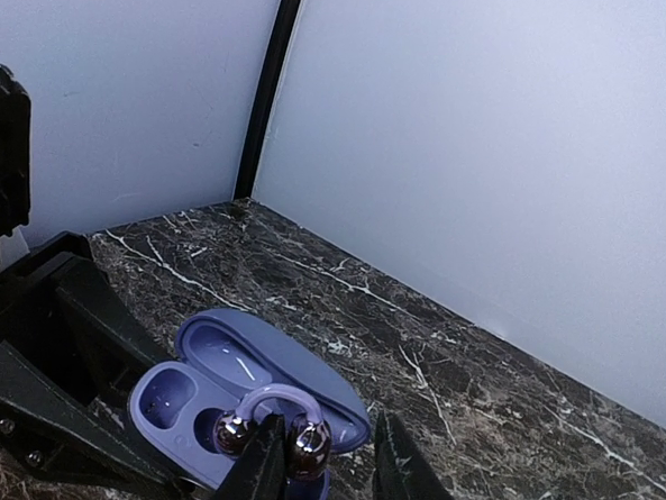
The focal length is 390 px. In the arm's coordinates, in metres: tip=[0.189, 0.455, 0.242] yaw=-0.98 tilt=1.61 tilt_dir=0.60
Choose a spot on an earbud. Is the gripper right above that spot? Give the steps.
Earbud: at (310, 432)
Spot straight below the gripper: (329, 431)
Offset right in the image ≈ -0.006 m
Offset up in the image ≈ -0.005 m
Image right, in the arm's axes = (cos(yaw), sin(yaw)) = (cos(-0.98), sin(-0.98)) = (0.557, -0.830)
Image up, in the arm's axes = (-sin(yaw), cos(yaw)) = (0.830, 0.557)
Move = offset right × image right + offset up × image up = -0.006 × (0.557, -0.830) + (-0.005) × (0.830, 0.557) = (-0.007, 0.002) m
Target = tip + move = (0.189, 0.455) + (-0.007, 0.002) = (0.182, 0.457) m
Length of the move = √((-0.007)² + 0.002²) = 0.007 m
Lined up (within 0.02 m)? 0.007 < 0.02, so yes
